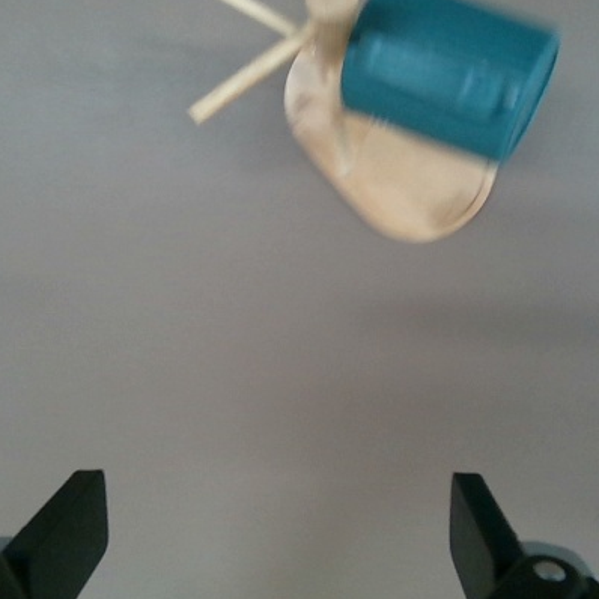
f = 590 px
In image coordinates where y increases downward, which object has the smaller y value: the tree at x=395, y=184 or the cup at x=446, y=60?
the cup
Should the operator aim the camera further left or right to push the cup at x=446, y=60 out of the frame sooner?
left
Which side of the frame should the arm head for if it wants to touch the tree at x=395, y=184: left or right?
right
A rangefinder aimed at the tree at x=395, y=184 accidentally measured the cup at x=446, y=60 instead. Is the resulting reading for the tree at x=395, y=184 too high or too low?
too low
